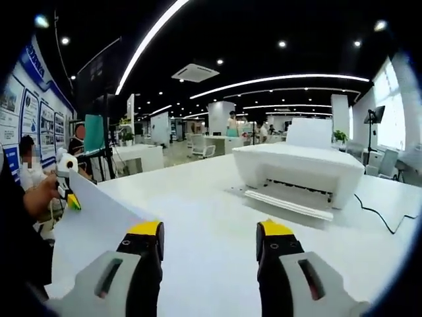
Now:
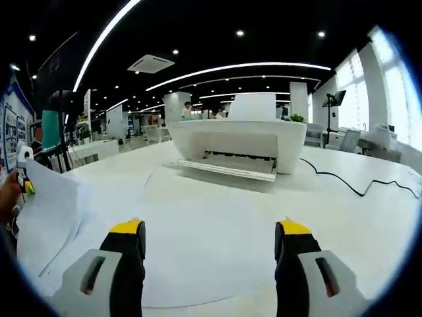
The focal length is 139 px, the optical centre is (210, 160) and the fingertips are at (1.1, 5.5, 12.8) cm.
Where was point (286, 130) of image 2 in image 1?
[348, 172]
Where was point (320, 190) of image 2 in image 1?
[363, 228]
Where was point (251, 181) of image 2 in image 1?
[312, 218]
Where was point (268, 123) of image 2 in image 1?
[331, 163]
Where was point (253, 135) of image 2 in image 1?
[317, 172]
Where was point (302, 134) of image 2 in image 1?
[359, 174]
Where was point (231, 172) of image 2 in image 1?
[295, 208]
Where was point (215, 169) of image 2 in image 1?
[280, 204]
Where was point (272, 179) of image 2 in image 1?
[331, 218]
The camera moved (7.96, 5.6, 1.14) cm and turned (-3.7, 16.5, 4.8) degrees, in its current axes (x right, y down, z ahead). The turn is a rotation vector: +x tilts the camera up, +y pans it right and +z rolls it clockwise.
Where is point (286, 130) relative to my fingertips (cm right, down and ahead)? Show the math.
Same point in image 1: (348, 172)
Lens distortion: too large to triangulate
Depth by eye ≈ 26.8 cm
Right of the camera ≈ 16.8 cm
Down from the camera ≈ -6.7 cm
From the fingertips = (right, down, depth) − fingertips = (16.8, -6.7, 26.8) − (1.1, 5.5, 12.8) = (15.7, -12.2, 14.0) cm
Between the fingers? no
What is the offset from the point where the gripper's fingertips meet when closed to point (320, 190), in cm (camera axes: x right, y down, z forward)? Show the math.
Same point in image 1: (363, 228)
Lens distortion: too large to triangulate
Depth by eye ≈ 24.1 cm
Right of the camera ≈ 25.4 cm
Down from the camera ≈ 6.9 cm
From the fingertips = (right, down, depth) − fingertips = (25.4, 6.9, 24.1) − (1.1, 5.5, 12.8) = (24.3, 1.4, 11.3) cm
Between the fingers? no
